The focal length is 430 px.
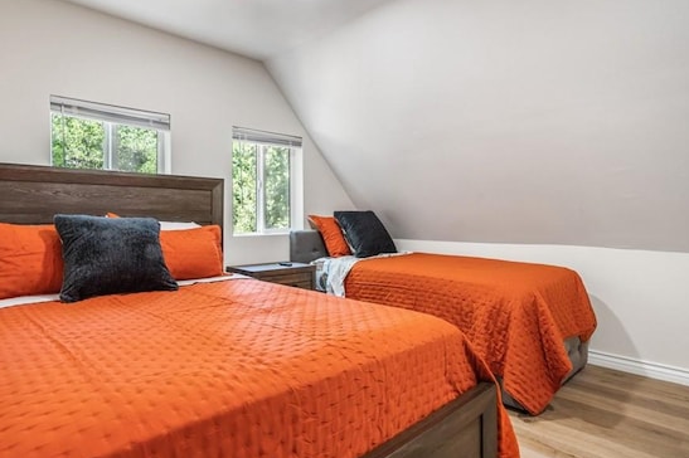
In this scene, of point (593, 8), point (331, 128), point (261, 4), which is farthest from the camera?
point (331, 128)

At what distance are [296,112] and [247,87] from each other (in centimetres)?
55

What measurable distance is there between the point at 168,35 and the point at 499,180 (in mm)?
2702

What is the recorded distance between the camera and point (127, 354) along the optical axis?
110 centimetres

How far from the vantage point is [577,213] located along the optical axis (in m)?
3.17

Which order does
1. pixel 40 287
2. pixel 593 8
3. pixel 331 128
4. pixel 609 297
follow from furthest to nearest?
pixel 331 128
pixel 609 297
pixel 593 8
pixel 40 287

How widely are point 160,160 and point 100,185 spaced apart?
25.6 inches

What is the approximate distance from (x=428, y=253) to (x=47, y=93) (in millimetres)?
3283

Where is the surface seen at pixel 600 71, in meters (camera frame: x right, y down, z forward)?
(1.40, -0.87, 2.43)

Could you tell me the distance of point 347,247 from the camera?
12.9ft

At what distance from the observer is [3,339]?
1.23m

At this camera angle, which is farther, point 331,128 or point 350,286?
point 331,128

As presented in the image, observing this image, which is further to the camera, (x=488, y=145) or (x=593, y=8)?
(x=488, y=145)

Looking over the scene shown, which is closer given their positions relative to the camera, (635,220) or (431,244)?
(635,220)

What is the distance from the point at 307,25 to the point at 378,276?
1.83 meters

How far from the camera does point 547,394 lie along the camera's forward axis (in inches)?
94.5

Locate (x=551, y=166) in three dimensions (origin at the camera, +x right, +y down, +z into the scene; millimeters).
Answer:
(1416, -430, 3033)

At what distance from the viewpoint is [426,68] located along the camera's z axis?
297 centimetres

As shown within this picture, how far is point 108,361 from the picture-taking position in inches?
40.8

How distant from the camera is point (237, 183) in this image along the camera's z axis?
3592mm

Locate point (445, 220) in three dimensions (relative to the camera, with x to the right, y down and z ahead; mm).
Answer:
(915, -76, 3983)

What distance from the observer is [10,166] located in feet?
7.31

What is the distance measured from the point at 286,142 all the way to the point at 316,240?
943 mm
